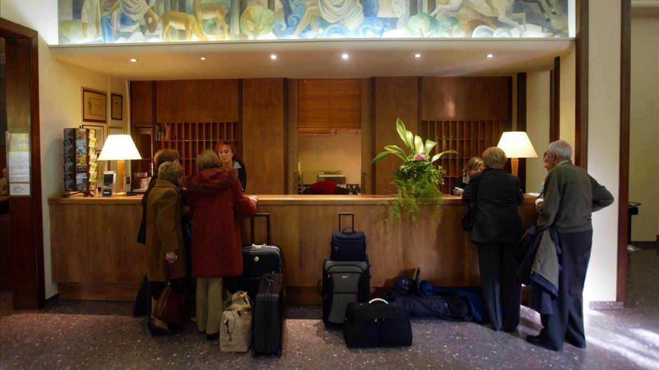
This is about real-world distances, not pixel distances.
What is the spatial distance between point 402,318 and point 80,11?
4.53m

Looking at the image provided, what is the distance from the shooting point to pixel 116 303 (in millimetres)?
4262

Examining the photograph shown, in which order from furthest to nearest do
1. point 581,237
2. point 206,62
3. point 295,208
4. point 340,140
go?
point 340,140 → point 206,62 → point 295,208 → point 581,237

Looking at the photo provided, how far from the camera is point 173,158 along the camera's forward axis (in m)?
3.61

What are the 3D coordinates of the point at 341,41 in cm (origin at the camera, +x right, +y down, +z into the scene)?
(12, -148, 432)

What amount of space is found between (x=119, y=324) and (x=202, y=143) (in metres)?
3.43

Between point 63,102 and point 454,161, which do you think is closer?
point 63,102

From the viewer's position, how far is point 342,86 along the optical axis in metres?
6.45

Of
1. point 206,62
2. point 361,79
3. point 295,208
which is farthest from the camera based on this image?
point 361,79

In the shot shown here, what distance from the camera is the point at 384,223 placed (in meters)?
4.07

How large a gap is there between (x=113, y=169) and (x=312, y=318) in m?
3.75

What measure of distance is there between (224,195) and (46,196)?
2.16 meters

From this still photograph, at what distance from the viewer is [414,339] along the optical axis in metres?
3.39

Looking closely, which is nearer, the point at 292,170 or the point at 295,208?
the point at 295,208

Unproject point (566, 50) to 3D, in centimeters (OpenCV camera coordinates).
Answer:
(242, -138, 427)

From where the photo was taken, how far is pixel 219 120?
6410mm

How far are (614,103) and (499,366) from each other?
2772mm

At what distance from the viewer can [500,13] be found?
4383mm

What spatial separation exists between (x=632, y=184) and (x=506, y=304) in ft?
15.7

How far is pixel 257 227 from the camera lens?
4.09m

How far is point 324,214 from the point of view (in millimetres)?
4066

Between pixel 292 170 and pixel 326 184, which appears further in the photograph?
pixel 292 170

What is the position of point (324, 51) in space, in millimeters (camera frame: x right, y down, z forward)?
(-55, -1420, 4441)
